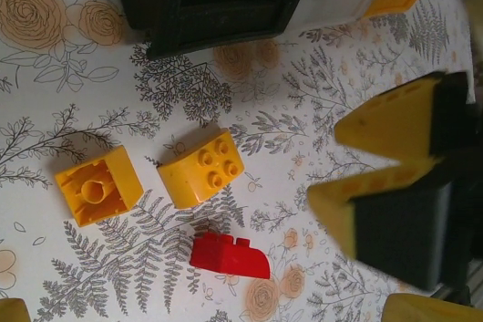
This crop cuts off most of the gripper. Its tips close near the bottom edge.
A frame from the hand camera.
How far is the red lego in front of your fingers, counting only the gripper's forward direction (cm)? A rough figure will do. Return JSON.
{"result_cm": 11}
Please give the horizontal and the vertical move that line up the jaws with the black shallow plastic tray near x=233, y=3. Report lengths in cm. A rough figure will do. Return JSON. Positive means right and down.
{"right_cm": 2, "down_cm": -8}
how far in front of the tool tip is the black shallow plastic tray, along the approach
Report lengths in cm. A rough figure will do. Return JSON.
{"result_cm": 17}
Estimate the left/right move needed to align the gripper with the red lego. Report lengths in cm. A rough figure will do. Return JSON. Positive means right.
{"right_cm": 1}
